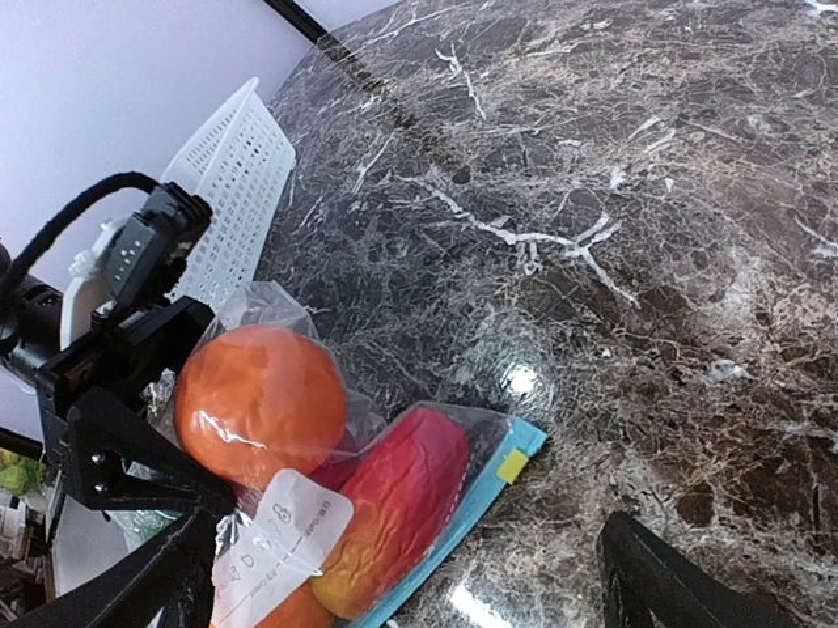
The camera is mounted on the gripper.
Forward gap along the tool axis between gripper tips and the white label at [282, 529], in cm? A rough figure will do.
Roughly 4 cm ahead of the tips.
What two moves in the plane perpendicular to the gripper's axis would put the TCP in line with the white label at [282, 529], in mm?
Move 49 mm left and 55 mm down.
